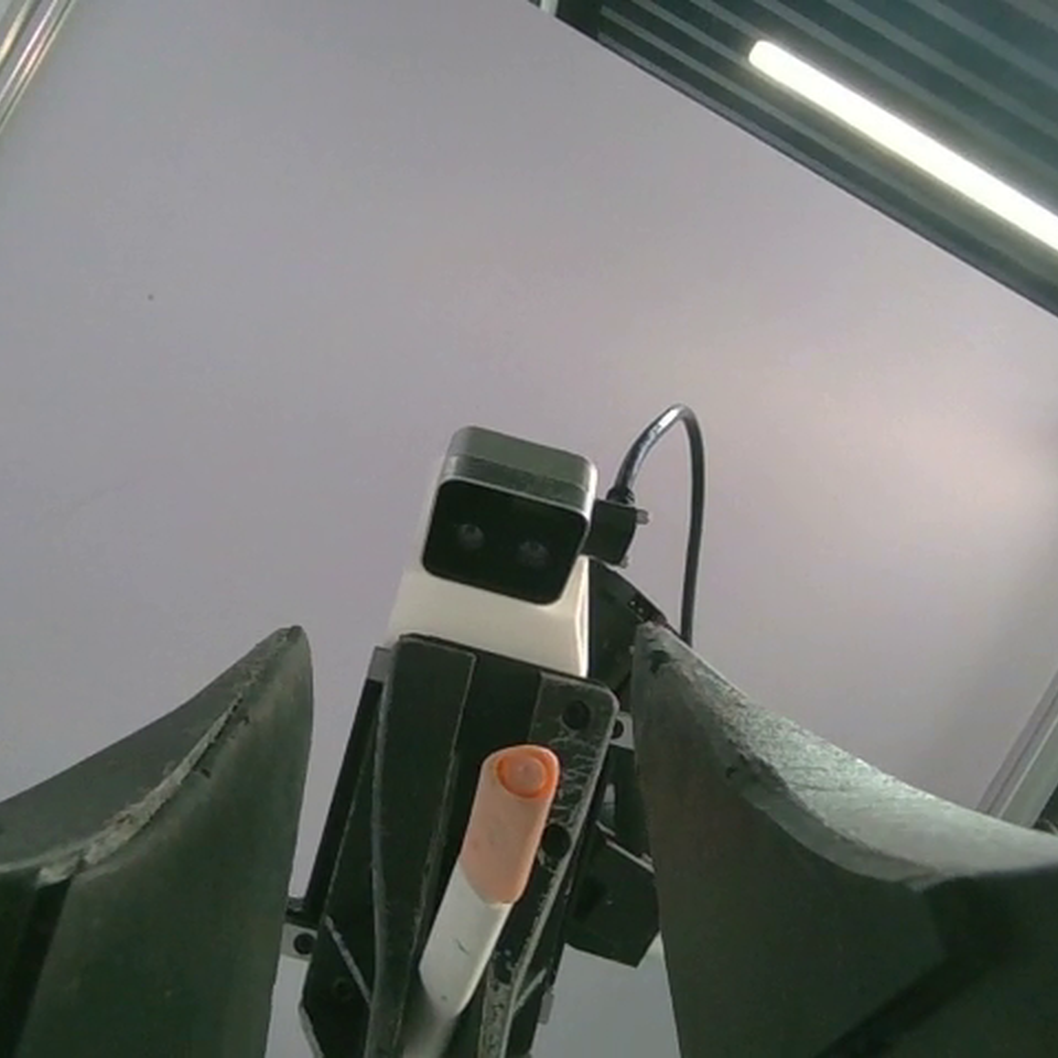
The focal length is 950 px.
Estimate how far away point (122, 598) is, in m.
0.796
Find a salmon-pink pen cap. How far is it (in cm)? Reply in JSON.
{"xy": [519, 781], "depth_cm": 15.0}
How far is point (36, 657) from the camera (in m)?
0.796
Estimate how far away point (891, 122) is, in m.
2.608
